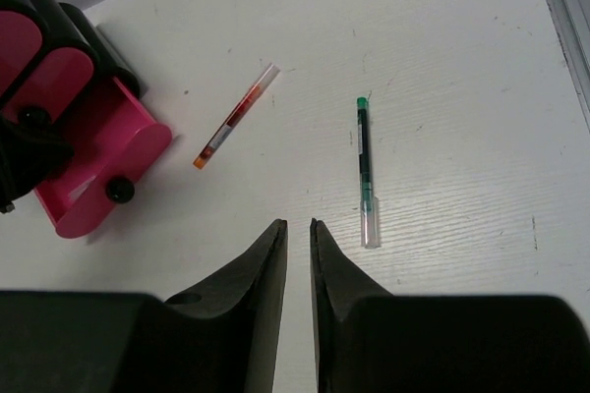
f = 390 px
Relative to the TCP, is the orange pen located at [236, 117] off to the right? no
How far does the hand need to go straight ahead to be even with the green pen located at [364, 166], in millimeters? around 153 millimeters
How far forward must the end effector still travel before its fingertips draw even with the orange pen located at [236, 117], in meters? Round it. around 0.25 meters
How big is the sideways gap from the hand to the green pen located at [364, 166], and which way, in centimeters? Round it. right by 5 centimeters
